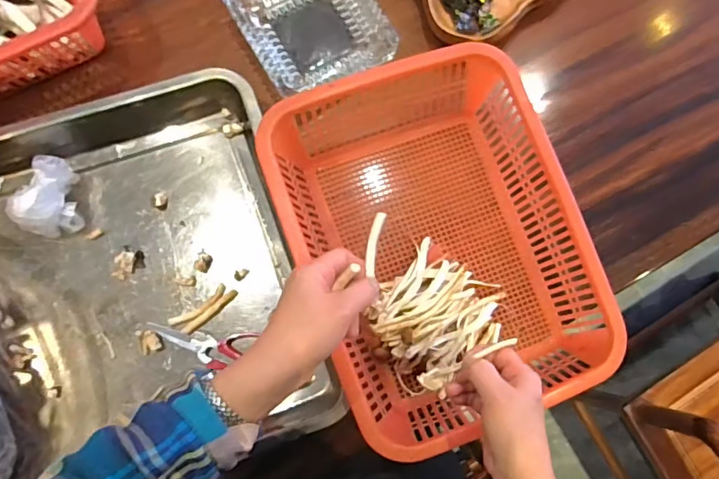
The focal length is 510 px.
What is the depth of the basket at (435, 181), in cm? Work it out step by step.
Edges: (334, 82), (472, 442)
Physical size ≈ 41.7 cm
Size in pixels = √((472 − 334)² + (442 − 82)²) = 386 px
Depth = focal length × physical size / size in pixels = 510 × 41.7 / 386 = 55.1 cm
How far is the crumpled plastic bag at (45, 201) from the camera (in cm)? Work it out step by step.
Edges: (45, 154), (45, 237)
Physical size ≈ 8.6 cm
Size in pixels = 237 − 154 = 83 px
Depth = focal length × physical size / size in pixels = 510 × 8.6 / 83 = 52.8 cm
